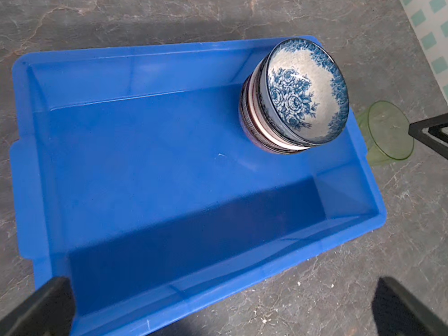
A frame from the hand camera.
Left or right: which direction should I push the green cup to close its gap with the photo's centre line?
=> left
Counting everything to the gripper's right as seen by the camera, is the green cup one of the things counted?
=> yes
